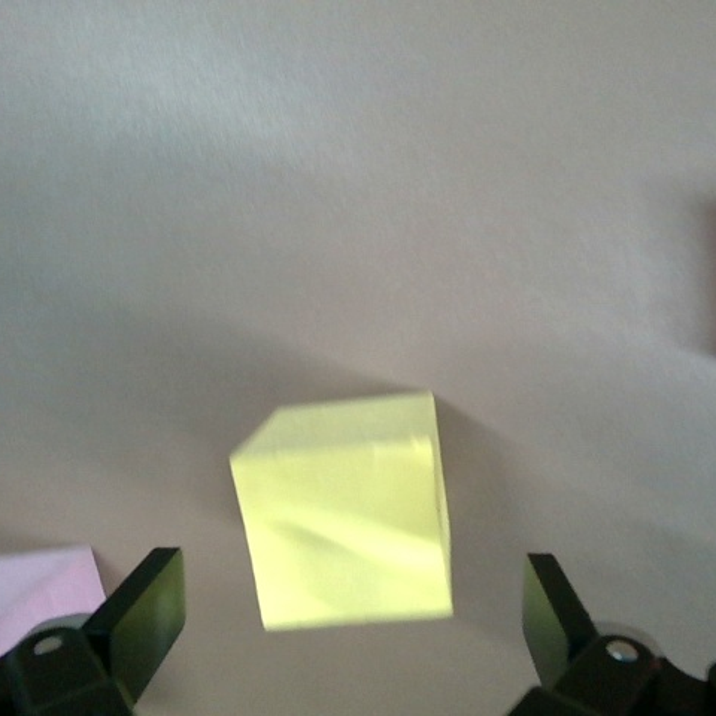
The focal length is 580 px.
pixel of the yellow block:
(345, 516)
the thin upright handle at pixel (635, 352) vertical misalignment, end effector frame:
No thin upright handle in this image.
